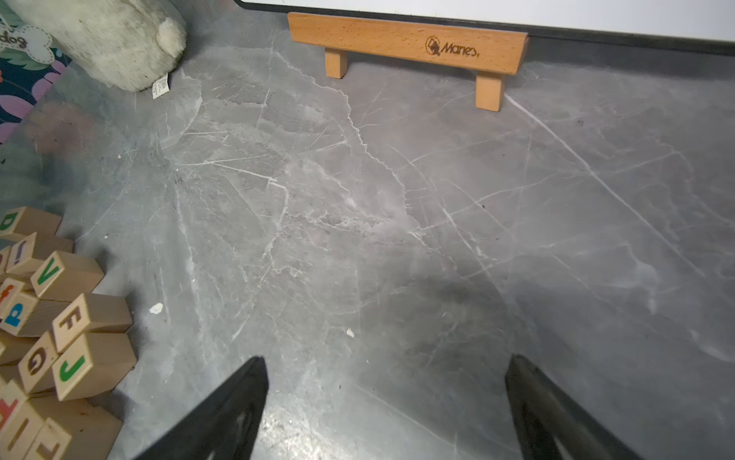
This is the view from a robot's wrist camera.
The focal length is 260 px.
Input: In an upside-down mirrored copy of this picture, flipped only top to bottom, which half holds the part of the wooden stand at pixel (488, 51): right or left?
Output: right
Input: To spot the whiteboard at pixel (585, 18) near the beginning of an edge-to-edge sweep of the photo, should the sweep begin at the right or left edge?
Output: right
